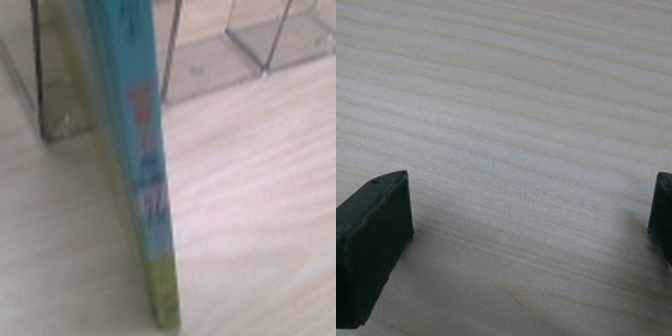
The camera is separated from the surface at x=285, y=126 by 13.0in.
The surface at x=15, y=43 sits 11.0in from the camera.
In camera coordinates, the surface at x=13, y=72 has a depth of 12.5in.
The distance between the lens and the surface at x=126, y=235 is 10.5in.
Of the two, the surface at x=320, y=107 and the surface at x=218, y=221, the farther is the surface at x=320, y=107.
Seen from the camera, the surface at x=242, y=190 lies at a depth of 11.6in.
